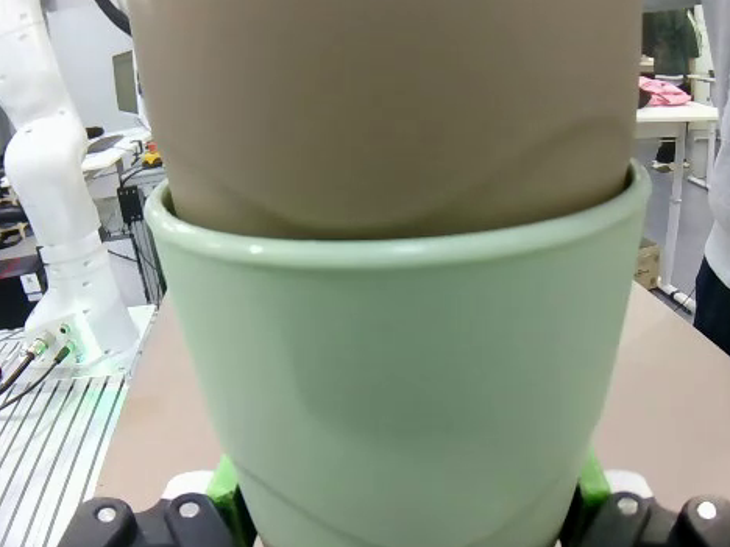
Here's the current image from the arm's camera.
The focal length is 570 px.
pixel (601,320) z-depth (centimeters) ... 7.0
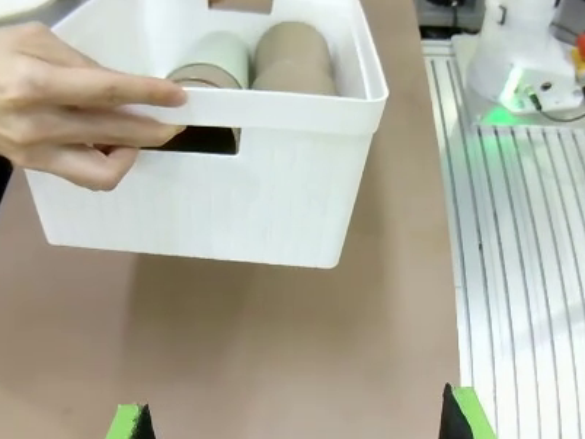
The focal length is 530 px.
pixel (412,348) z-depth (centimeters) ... 52.9
